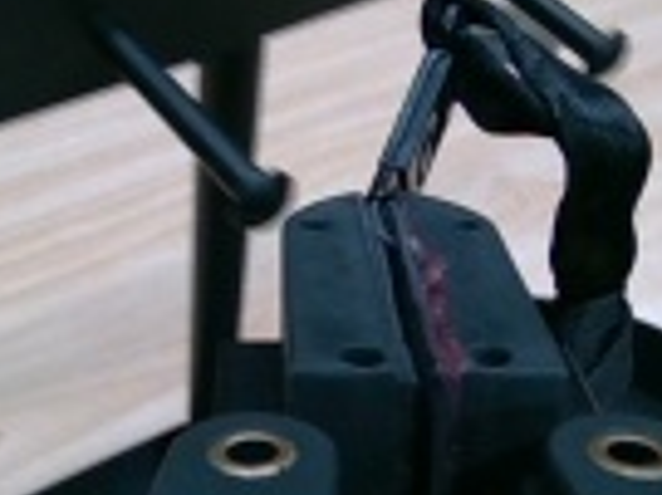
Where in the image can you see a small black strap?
(581, 169)

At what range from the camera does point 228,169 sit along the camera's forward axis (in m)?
0.11

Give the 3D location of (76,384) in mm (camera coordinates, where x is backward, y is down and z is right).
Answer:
(-327, 43, -79)

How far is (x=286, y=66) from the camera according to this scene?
1.458 feet

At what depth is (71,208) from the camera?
0.38m

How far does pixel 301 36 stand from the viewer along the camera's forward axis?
1.506ft

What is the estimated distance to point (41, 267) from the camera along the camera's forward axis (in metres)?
0.36

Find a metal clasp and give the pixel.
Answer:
[429,100]

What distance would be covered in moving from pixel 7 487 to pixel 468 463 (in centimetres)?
24.9

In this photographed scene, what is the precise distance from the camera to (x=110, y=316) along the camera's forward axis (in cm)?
34.7

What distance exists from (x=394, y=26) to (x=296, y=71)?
0.185 ft

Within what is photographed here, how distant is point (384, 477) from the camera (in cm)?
8.0

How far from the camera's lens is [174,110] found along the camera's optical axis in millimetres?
127

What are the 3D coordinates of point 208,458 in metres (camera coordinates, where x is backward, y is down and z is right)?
(-0.070, 0.014, -0.008)
